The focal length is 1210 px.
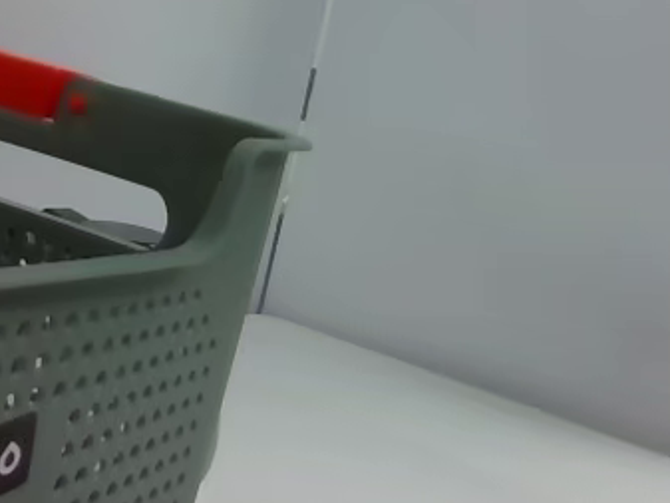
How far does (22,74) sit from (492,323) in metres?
0.521

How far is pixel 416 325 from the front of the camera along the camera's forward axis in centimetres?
97.4

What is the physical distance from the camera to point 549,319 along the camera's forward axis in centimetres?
93.8

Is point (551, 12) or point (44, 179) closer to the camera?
point (44, 179)

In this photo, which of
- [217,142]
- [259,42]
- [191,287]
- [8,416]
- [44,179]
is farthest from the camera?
[259,42]

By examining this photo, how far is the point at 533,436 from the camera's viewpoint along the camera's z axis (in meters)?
0.851

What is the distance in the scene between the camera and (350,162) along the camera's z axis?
38.66 inches

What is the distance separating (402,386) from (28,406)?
58.3 centimetres

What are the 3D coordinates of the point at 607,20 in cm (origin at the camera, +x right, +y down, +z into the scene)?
(20.1, -17.1, 90.5)

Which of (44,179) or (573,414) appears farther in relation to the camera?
(573,414)

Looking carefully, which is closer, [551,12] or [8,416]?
[8,416]

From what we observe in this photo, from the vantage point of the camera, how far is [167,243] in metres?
0.489

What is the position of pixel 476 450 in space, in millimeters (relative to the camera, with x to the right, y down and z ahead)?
(90, 127, 783)

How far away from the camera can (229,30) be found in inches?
33.56

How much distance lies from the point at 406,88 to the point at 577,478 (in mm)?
340

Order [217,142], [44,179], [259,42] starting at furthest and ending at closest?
[259,42]
[44,179]
[217,142]

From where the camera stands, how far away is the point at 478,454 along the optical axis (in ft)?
2.555

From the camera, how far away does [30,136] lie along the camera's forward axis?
1.698 feet

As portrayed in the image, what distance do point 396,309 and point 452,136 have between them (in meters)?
0.146

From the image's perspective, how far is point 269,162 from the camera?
1.342 ft

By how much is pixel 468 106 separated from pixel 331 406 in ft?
0.924

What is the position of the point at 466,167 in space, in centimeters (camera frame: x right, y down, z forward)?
(10.2, -6.5, 95.0)

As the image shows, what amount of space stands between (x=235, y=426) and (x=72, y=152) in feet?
0.852
